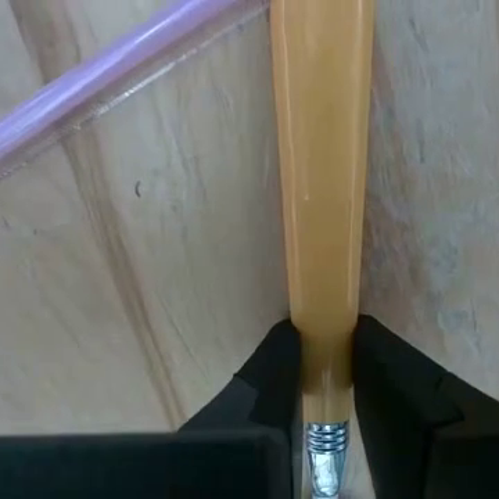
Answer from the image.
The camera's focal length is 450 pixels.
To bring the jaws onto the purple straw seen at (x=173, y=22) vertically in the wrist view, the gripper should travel 7 cm up.
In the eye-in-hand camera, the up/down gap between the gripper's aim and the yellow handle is 7 cm up.
